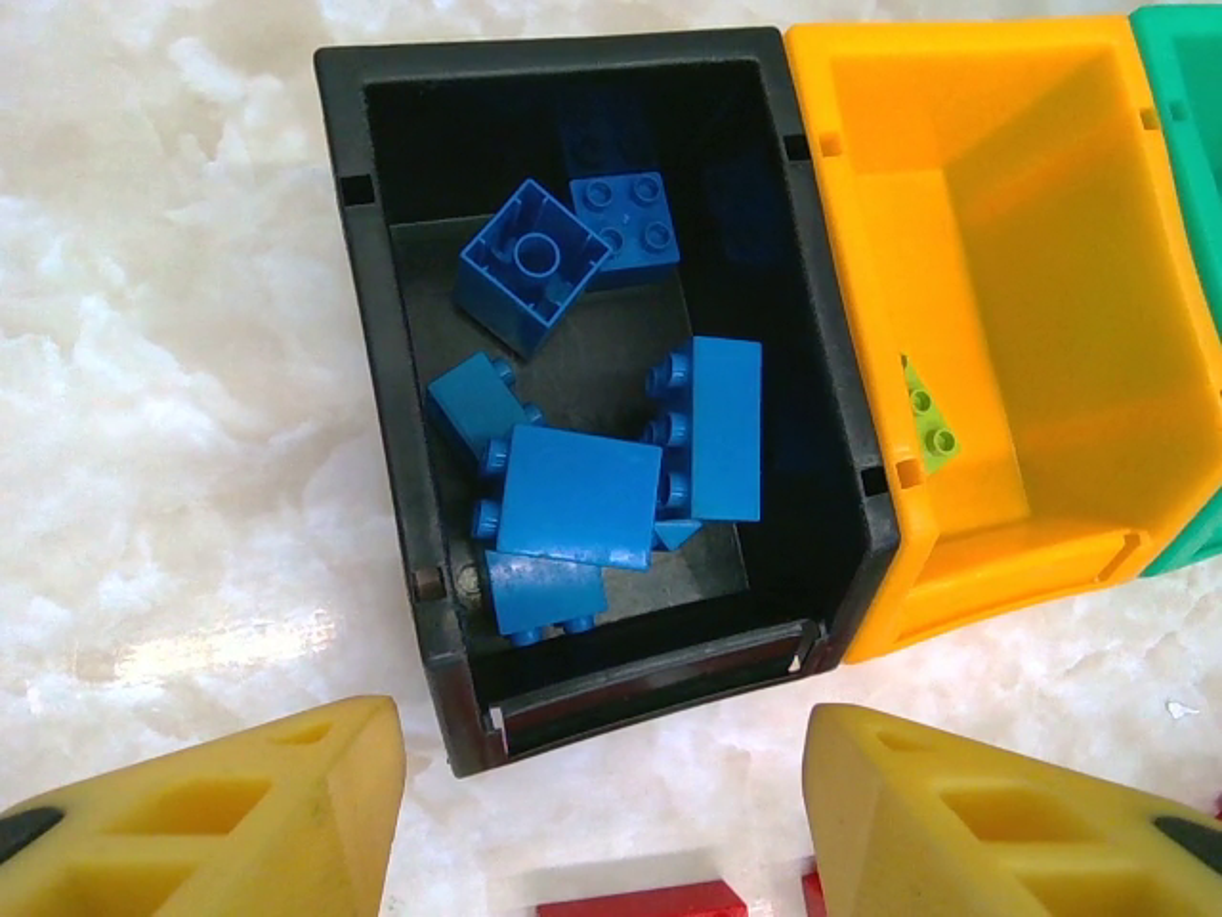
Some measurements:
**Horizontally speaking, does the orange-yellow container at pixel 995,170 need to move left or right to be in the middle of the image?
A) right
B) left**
B

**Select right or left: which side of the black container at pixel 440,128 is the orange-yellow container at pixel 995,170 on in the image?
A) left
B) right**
B

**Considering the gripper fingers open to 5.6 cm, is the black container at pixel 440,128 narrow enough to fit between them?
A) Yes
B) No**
B

